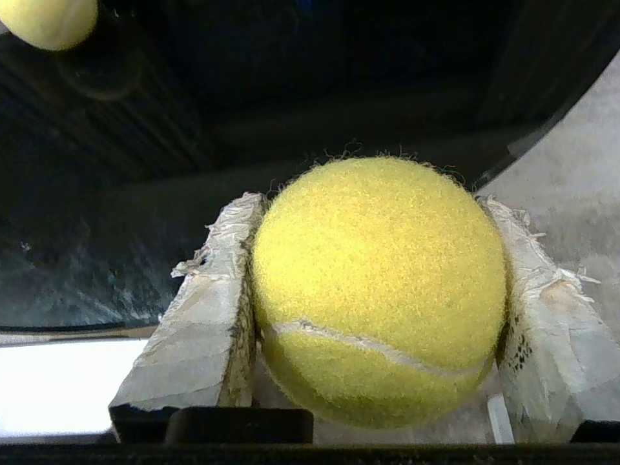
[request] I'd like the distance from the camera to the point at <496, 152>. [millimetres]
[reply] About 260 mm from the camera.
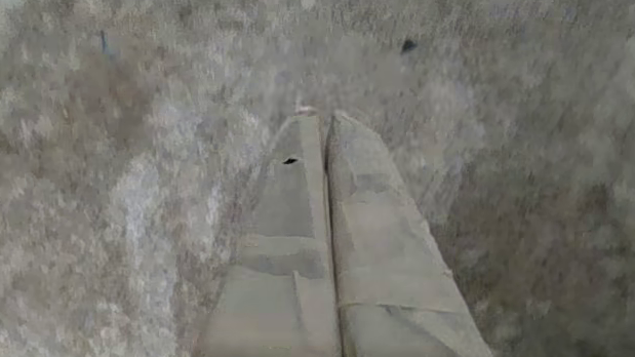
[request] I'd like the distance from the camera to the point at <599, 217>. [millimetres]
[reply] About 573 mm from the camera.
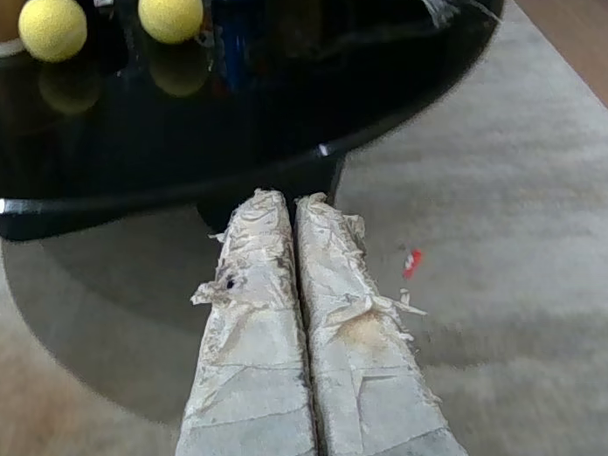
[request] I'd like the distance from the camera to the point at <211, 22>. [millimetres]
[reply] About 635 mm from the camera.
